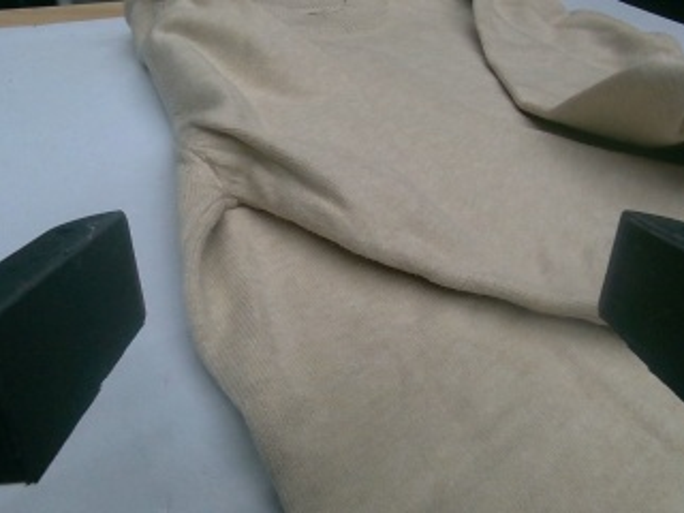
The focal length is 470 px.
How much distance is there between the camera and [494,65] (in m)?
0.348

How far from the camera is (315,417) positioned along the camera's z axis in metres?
0.133

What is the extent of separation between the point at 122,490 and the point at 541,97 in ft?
1.064

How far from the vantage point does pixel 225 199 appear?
0.188m

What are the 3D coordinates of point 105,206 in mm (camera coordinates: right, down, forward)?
(-99, -21, 194)

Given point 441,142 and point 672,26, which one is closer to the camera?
point 441,142

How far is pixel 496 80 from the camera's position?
332 millimetres

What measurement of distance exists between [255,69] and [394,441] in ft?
0.722

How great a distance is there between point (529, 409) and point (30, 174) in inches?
8.71

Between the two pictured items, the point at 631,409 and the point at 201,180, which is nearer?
the point at 631,409

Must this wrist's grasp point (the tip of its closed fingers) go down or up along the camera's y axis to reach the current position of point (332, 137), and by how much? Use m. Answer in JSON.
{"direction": "up", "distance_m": 0.056}

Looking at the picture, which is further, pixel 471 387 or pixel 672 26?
pixel 672 26

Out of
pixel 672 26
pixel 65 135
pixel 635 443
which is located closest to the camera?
pixel 635 443

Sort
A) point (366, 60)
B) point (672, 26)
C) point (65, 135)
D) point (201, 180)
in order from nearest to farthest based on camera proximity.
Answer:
1. point (201, 180)
2. point (65, 135)
3. point (366, 60)
4. point (672, 26)

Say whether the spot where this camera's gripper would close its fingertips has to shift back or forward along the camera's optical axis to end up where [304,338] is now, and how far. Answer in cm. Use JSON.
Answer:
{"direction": "forward", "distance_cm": 4.5}

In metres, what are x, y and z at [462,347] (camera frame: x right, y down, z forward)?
(0.041, 0.031, 0.158)

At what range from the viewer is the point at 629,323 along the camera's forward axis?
0.268 feet

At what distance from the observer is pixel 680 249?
7.0cm

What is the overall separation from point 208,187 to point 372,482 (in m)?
0.124

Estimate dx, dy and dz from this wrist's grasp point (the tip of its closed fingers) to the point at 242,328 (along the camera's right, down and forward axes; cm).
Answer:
(-3.9, 2.8, 4.3)

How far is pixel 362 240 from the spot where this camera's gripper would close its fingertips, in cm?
6.6

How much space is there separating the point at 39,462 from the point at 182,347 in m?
0.089

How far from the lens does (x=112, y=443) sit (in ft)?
0.415

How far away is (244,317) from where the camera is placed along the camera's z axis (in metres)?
0.154

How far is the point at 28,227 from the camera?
181mm

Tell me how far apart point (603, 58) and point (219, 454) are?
0.426m

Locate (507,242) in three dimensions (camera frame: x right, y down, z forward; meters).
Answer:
(0.070, -0.006, 0.195)
